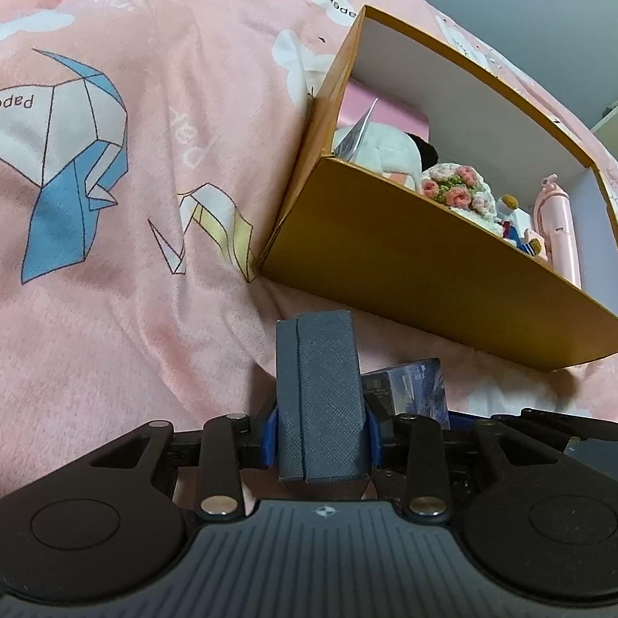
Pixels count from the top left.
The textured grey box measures 31 millimetres across.
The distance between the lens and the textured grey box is 127 millimetres.
